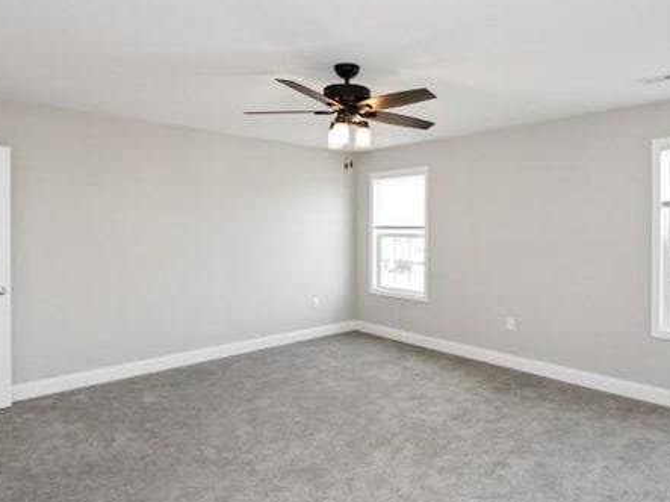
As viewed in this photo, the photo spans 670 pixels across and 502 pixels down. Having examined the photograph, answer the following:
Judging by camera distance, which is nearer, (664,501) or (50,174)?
(664,501)

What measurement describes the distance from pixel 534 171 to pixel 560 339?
1657 mm

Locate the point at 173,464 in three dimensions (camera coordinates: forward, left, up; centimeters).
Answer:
(314, 97, -130)

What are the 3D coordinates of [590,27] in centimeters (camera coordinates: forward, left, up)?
(238, -135, 118)

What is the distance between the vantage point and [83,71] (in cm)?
346

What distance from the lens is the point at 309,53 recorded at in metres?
2.90

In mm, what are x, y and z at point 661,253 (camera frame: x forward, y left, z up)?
(3719, -2701, -22)

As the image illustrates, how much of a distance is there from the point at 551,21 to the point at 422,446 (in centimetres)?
269

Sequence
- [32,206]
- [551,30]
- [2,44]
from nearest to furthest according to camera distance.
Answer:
[551,30] → [2,44] → [32,206]

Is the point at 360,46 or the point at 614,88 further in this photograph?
the point at 614,88

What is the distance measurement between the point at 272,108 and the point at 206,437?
269cm

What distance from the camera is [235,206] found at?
559cm

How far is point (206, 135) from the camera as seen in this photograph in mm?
5332

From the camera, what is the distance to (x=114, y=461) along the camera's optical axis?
10.6ft

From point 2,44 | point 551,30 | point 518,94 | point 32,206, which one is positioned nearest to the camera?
point 551,30

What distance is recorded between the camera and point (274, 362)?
17.3ft

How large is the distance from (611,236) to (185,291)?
4.23m

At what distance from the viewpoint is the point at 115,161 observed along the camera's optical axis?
481 cm

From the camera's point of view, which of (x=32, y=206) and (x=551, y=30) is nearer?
(x=551, y=30)

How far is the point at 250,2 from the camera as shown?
229 centimetres

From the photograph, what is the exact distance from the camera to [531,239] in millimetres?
4652

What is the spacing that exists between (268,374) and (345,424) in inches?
56.2

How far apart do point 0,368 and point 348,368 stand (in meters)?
2.91
